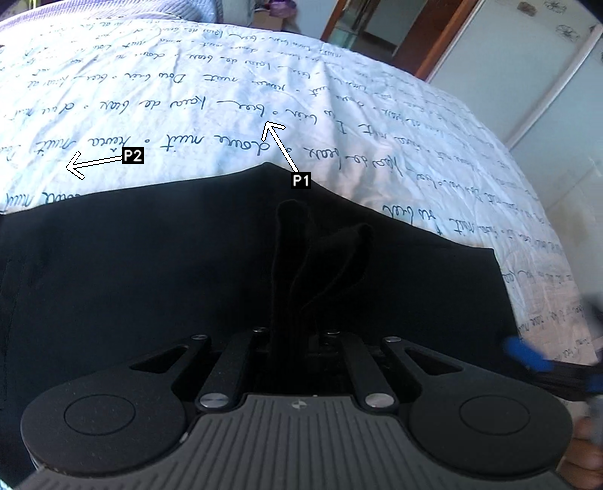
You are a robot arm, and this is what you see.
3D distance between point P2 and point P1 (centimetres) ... 18.8
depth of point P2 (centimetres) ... 16.0
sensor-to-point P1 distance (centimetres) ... 25.2
